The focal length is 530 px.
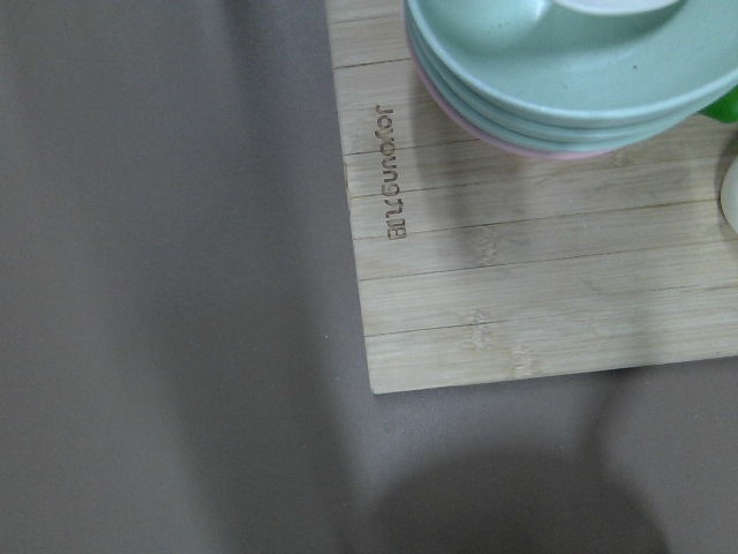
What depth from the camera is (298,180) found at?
0.988 feet

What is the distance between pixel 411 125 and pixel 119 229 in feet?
0.576

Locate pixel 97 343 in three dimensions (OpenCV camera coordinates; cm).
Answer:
(-16.0, 4.0, 31.3)

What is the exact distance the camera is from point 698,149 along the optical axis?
27.9 centimetres

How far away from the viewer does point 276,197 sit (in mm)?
302

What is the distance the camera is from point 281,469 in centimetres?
31.8

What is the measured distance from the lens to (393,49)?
27.7cm

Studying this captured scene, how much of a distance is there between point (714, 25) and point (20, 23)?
13.39 inches

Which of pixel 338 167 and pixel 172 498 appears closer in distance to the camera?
pixel 338 167

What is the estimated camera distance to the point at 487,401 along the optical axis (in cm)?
31.0

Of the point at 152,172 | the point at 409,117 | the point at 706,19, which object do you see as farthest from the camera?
the point at 152,172

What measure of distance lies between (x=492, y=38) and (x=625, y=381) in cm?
20.5

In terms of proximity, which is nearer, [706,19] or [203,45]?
[706,19]

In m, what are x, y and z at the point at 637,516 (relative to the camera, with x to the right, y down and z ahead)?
(0.158, 0.143, 0.315)

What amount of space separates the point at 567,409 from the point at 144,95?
0.986ft

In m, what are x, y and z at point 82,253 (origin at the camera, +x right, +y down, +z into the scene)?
(-0.167, -0.013, 0.308)

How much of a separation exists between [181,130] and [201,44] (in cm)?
4.9

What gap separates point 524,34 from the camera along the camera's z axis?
222 millimetres

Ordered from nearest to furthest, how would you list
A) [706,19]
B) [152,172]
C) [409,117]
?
[706,19] < [409,117] < [152,172]

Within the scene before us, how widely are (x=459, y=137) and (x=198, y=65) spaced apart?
15.0 cm

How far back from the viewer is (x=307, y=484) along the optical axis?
31.8cm

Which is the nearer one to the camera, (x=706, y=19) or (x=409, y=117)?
(x=706, y=19)

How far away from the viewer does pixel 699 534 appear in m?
0.316
